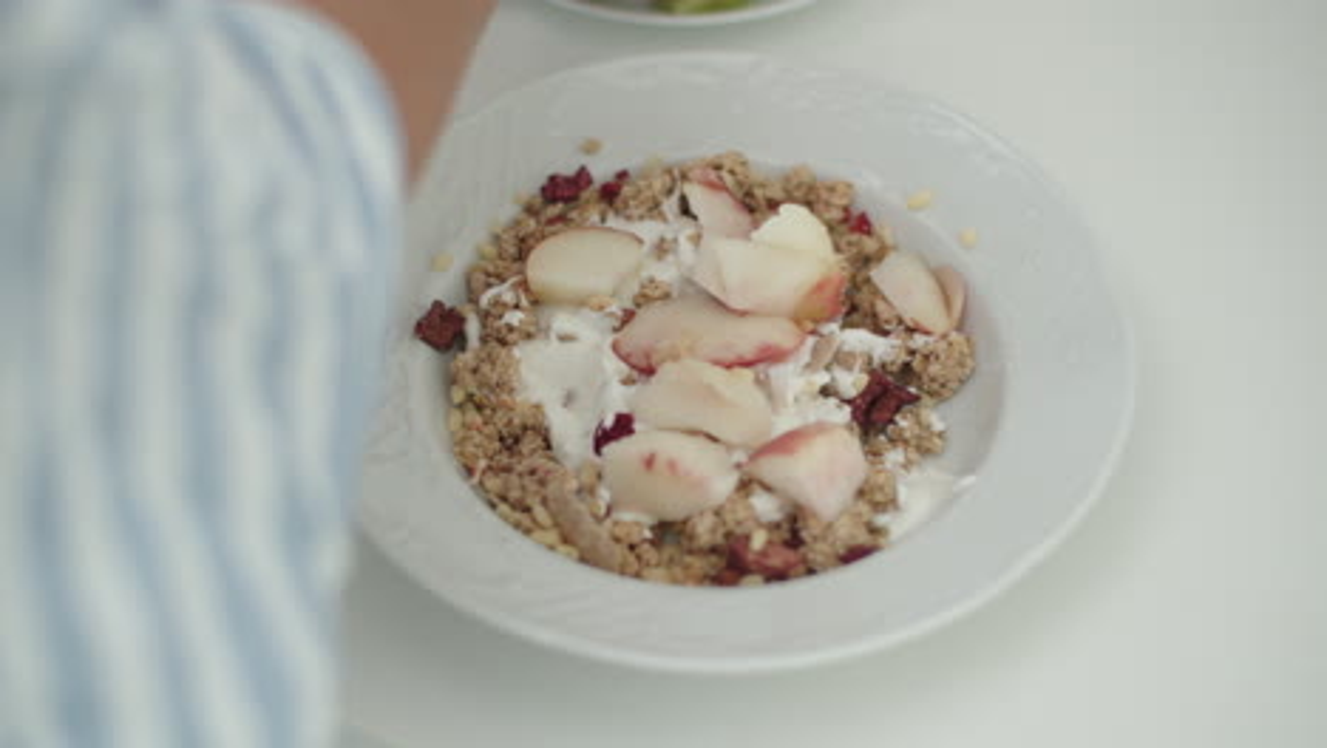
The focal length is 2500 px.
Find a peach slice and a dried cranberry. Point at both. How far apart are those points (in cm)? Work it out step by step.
Peach slice: at (704, 335), depth: about 77.2 cm
Dried cranberry: at (764, 559), depth: about 71.9 cm
Difference in the image plane: about 6.7 cm
Depth difference = 77.2 - 71.9 = 5.3 cm
Distance = sqrt(difference in the image plane^2 + depth difference^2) = sqrt(6.7^2 + 5.3^2) = 8.5 cm
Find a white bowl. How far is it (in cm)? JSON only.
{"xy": [996, 417], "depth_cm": 75.8}
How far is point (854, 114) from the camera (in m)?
0.851
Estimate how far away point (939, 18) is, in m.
0.936
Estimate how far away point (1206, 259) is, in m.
0.839
